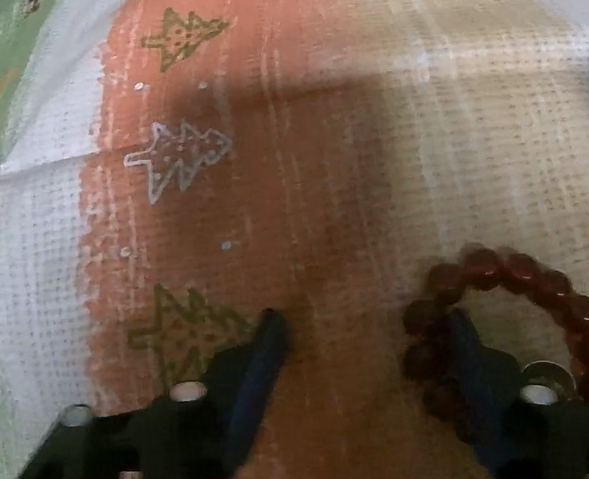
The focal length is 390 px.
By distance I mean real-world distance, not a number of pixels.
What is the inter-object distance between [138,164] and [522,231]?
142 mm

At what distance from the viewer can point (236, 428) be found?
77mm

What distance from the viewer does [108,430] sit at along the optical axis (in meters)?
0.075

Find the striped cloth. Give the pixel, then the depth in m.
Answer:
(356, 57), 0.142 m

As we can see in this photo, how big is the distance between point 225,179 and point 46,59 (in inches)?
6.05

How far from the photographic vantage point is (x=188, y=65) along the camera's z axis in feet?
0.506

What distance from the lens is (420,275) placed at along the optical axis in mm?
117

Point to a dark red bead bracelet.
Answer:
(517, 275)

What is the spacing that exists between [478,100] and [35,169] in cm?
19.3

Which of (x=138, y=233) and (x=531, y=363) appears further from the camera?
(x=138, y=233)

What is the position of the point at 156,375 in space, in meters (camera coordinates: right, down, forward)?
(-0.047, 0.044, 0.118)

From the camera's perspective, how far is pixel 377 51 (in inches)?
5.56

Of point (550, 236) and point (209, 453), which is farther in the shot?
point (550, 236)

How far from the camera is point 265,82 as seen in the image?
0.476ft

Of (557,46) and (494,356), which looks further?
(557,46)

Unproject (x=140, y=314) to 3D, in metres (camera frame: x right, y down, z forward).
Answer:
(-0.053, 0.025, 0.125)

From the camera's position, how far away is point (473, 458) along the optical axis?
0.323 feet

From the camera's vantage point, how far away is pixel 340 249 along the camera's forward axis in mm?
124

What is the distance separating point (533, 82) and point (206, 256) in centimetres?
14.1
